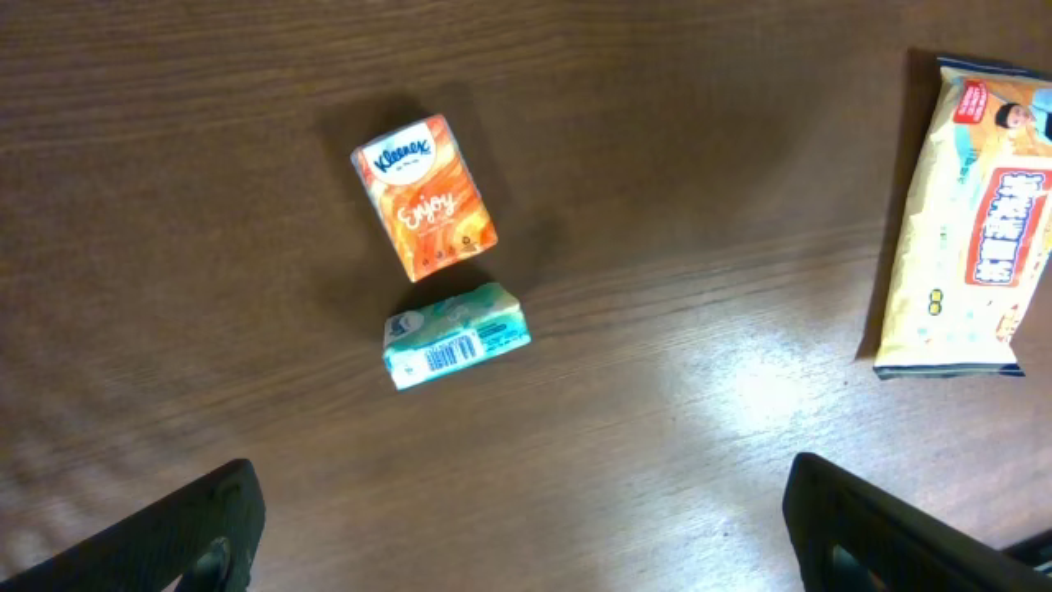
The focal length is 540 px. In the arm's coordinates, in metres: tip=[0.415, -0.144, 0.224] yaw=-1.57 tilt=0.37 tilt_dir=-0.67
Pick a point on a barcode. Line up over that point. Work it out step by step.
Barcode: pixel (454, 352)
Spot straight below the gripper: (433, 287)
Offset right in the image ~ 0.007 m
Offset up in the image ~ -0.025 m
Image right, in the arm's axes = (cos(yaw), sin(yaw)) = (cos(-1.57), sin(-1.57)) = (0.001, -1.000)
Image up, in the arm's axes = (-sin(yaw), cos(yaw)) = (1.000, 0.001)
Move = offset right * image right + offset up * image up = 0.007 * (0.001, -1.000) + (-0.025) * (1.000, 0.001) = (-0.025, -0.007) m
Goal = tip + move = (0.415, -0.144) + (-0.025, -0.007) = (0.390, -0.151) m
Distance to move = sqrt((-0.025)**2 + (-0.007)**2) = 0.026 m
Lined up to begin with (within 0.02 m)? 0.026 >= 0.02, so no
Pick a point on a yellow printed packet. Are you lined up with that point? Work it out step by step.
Yellow printed packet: pixel (977, 237)
Spot straight below the gripper: (433, 287)
Offset right in the image ~ 0.386 m
Offset up in the image ~ 0.031 m
Image right, in the arm's axes = (cos(yaw), sin(yaw)) = (cos(-1.57), sin(-1.57)) = (0.001, -1.000)
Image up, in the arm's axes = (-sin(yaw), cos(yaw)) = (1.000, 0.001)
Move = offset right * image right + offset up * image up = 0.386 * (0.001, -1.000) + 0.031 * (1.000, 0.001) = (0.031, -0.386) m
Goal = tip + move = (0.415, -0.144) + (0.031, -0.386) = (0.446, -0.530) m
Distance to move = sqrt(0.031**2 + (-0.386)**2) = 0.387 m
Lined up (within 0.02 m)? 0.387 >= 0.02, so no
